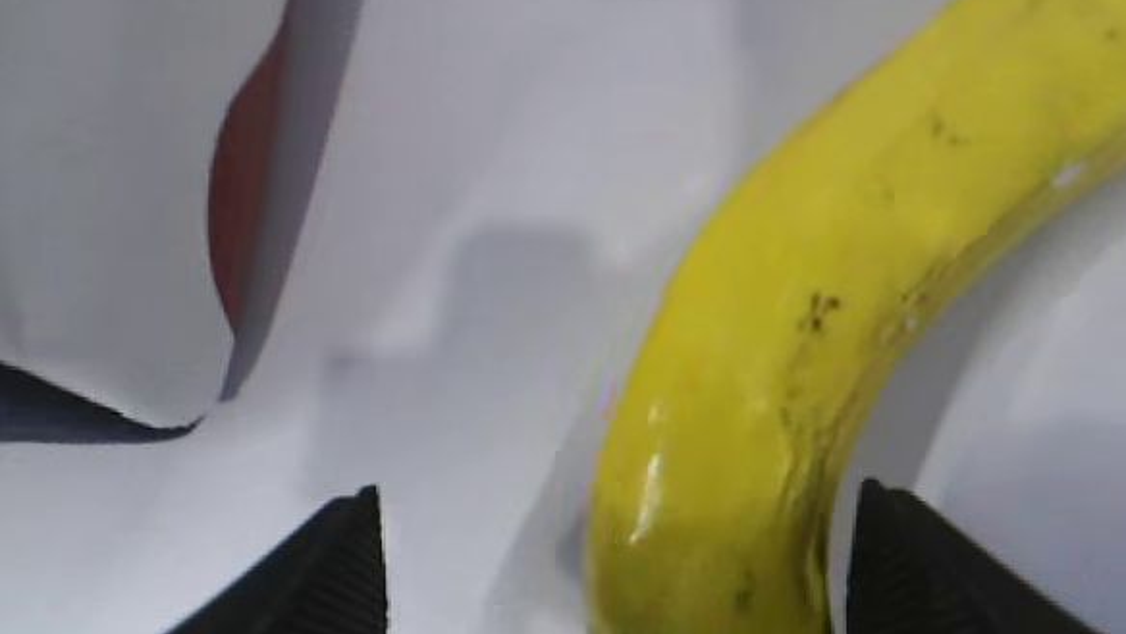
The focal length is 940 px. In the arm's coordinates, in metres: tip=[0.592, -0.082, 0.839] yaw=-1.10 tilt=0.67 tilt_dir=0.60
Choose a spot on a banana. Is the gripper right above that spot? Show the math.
Banana: at (810, 428)
Going straight down, the gripper lands at: (612, 551)
Gap right in the picture ≈ 0.026 m
Gap up in the picture ≈ 0.015 m
Picture right, in the arm's axes = (cos(yaw), sin(yaw)) = (cos(-1.10), sin(-1.10)) = (0.454, -0.891)
Picture up, in the arm's axes = (-sin(yaw), cos(yaw)) = (0.891, 0.454)
Move = gap right × picture right + gap up × picture up = 0.026 × (0.454, -0.891) + 0.015 × (0.891, 0.454) = (0.025, -0.016) m
Goal = tip + move = (0.592, -0.082) + (0.025, -0.016) = (0.617, -0.098) m
Length of the move = √(0.025² + (-0.016)²) = 0.030 m
Lined up (within 0.02 m)? 0.030 ≥ 0.02, so no
